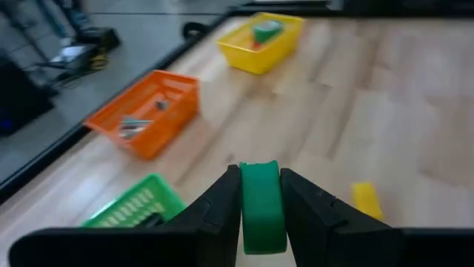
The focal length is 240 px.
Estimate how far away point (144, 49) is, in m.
2.72
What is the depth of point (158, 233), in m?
0.04
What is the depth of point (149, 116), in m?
0.41
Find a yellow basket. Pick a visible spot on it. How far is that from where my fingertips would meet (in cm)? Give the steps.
Where the fingertips would meet: pixel (261, 177), depth ≈ 11.0 cm
Yellow basket: pixel (255, 60), depth ≈ 43.6 cm
Ahead = object depth - fingertip depth = 43.6 - 11.0 = 32.6 cm
Right of the fingertips ≈ 1.9 cm
Down from the fingertips ≈ -15.6 cm
Total distance = √(ahead² + right² + down²) = √(32.6² + 1.9² + (-15.6)²) = 36.2 cm
